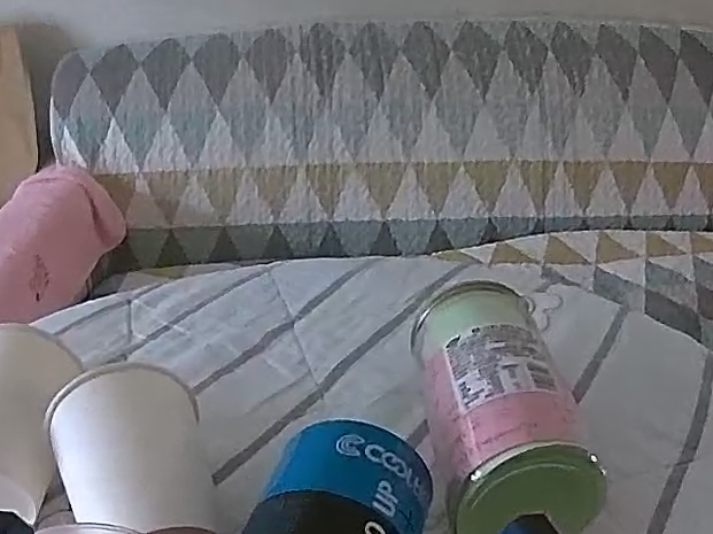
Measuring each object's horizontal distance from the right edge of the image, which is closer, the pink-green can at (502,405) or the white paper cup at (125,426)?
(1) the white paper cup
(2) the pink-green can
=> 2
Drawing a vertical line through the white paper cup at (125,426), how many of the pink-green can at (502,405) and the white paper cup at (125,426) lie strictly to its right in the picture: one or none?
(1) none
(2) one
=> 2
